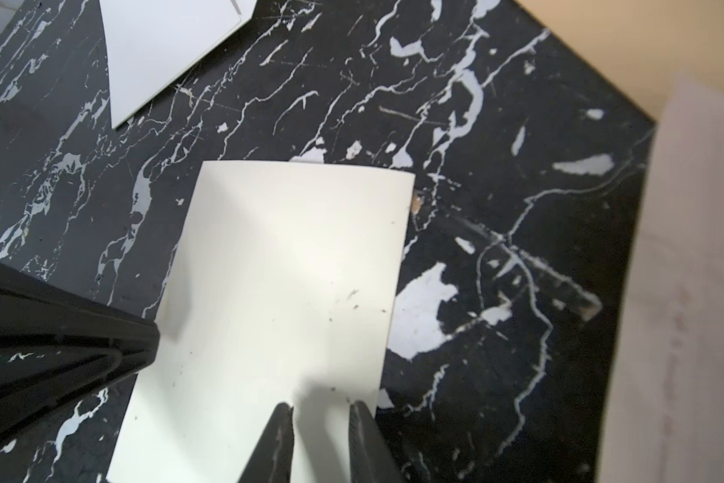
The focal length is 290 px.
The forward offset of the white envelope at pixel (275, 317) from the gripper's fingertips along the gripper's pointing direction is 3 centimeters.
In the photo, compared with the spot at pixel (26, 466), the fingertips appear higher.
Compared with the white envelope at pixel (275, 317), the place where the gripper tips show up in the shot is lower.
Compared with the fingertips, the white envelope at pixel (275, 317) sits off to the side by 2 centimeters to the left.
